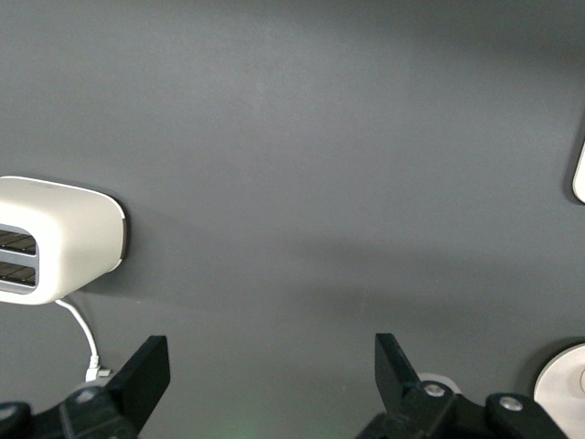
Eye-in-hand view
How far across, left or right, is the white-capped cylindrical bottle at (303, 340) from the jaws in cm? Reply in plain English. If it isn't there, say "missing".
missing

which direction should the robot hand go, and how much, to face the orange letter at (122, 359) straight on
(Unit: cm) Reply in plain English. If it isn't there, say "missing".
missing

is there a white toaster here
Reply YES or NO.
YES.

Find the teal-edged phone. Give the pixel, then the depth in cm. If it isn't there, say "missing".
missing

